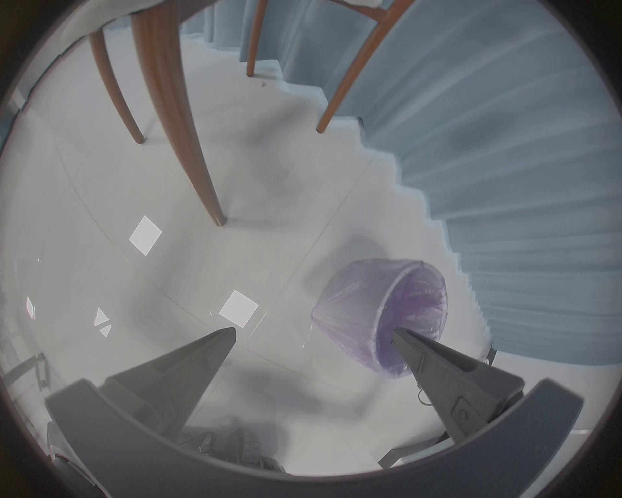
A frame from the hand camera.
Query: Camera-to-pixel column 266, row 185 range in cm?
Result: 42.0 cm
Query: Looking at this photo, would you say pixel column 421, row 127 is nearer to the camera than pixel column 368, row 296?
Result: no
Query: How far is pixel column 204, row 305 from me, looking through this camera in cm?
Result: 35.9 cm
